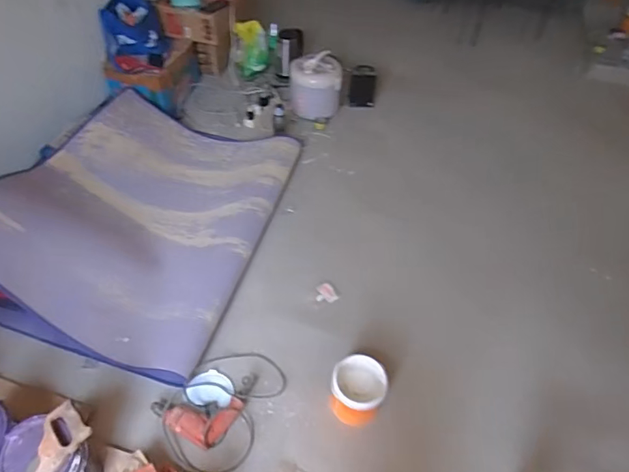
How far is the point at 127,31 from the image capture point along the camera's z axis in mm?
2199

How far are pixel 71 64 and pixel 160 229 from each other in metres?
0.908

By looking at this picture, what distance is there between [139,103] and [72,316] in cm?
102.0

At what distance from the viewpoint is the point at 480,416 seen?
1.373m

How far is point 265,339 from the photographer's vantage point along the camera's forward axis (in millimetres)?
1581

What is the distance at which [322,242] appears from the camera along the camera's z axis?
73.91 inches

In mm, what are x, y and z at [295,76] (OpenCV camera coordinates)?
(-92, -777, 2283)

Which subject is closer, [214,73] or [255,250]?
[255,250]

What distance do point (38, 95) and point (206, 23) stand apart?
0.837 m

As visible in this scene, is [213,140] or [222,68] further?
[222,68]

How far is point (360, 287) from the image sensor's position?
1.770 meters

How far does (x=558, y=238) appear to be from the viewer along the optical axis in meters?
1.998

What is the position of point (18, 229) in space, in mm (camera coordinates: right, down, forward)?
(-941, -22, 1489)

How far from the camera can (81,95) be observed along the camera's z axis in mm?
2136

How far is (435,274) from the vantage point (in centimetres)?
203.0

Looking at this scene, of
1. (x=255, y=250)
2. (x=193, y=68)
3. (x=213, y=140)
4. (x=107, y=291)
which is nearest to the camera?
(x=107, y=291)

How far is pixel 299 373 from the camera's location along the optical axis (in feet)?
4.939

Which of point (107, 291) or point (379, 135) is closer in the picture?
point (107, 291)

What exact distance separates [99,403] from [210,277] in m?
0.509

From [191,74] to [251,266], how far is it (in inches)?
47.80

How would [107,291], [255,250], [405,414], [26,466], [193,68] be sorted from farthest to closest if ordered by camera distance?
[193,68]
[255,250]
[107,291]
[405,414]
[26,466]

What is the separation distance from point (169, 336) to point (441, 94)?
1.871 meters

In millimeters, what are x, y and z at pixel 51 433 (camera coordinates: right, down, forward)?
(-625, 470, 1112)
